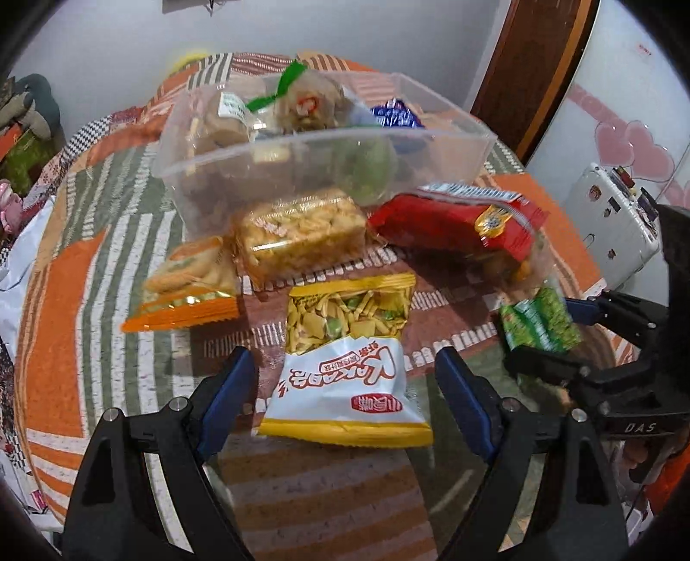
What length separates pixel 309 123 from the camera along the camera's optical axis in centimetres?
15.9

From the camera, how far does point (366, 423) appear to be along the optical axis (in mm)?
90

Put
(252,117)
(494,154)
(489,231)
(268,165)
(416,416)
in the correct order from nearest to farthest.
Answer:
1. (416,416)
2. (489,231)
3. (268,165)
4. (252,117)
5. (494,154)

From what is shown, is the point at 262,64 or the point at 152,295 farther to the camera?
the point at 262,64

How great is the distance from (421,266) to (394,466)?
0.121 metres

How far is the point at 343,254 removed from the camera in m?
0.158

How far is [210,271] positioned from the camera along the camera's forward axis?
0.380ft

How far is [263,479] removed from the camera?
0.088m

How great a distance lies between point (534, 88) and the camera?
113.3 cm

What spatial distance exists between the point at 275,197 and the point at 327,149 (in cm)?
4.4

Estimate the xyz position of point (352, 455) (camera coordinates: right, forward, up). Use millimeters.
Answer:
(3, 99, -78)

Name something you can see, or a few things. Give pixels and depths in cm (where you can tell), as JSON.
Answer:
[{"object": "red bag", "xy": [453, 222], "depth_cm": 12.8}, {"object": "white appliance", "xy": [613, 225]}, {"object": "clear cracker pack", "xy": [302, 237]}, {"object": "clear plastic bin", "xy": [302, 151]}, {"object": "orange pack", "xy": [190, 281], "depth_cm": 10.4}, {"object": "wooden door", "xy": [531, 74]}]

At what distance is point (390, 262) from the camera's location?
0.555ft

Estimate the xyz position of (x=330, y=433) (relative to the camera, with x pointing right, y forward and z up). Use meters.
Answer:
(-0.006, 0.089, -0.058)

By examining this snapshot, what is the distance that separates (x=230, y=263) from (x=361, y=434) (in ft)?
0.345

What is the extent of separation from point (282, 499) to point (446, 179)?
251mm

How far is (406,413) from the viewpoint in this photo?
3.62 inches

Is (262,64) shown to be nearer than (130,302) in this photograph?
No
